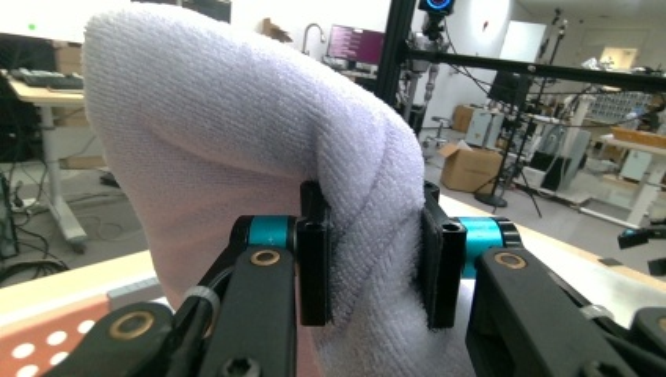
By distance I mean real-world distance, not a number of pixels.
| point 77,294 to point 324,296 straight line | 40 centimetres |
| camera depth of point 494,135 | 399 centimetres |
| point 324,296 depth from viewpoint | 8 centimetres |
| depth reading for point 646,150 | 260 centimetres |
| range delta point 57,110 minus point 77,294 | 118 centimetres |
| point 244,154 distance to camera | 9 centimetres |
| point 636,47 z distance from camera | 405 centimetres |
